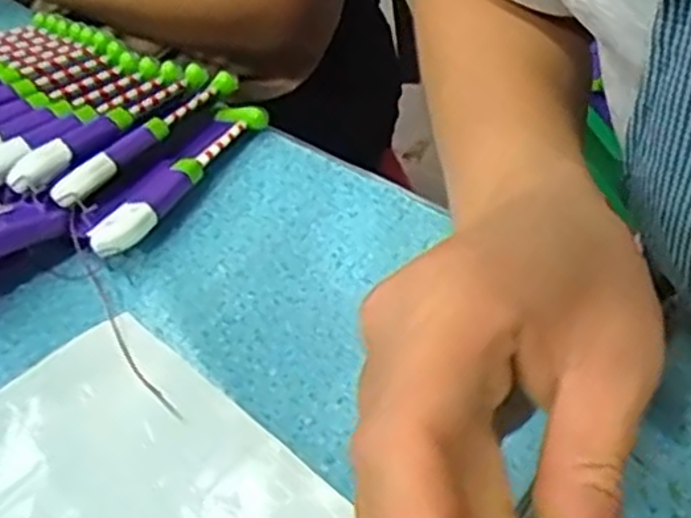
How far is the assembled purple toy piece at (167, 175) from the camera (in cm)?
42.1
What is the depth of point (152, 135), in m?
0.416
